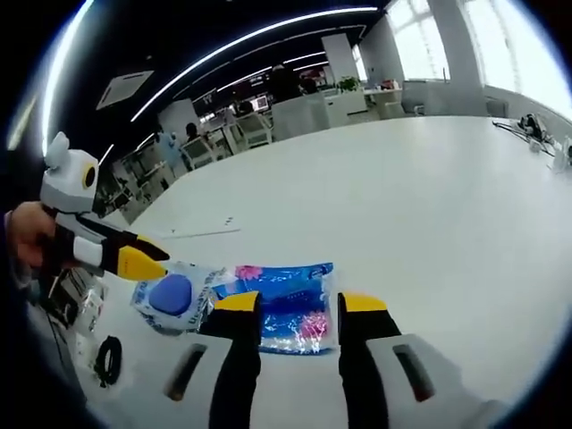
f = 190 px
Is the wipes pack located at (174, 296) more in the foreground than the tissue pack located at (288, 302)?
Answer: No
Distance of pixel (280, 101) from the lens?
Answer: 2.214 m
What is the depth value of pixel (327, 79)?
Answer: 4.371 m
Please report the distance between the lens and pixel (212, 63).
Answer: 3.445 m
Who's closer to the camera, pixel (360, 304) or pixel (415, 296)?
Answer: Pixel (360, 304)
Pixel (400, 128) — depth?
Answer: 0.568 m
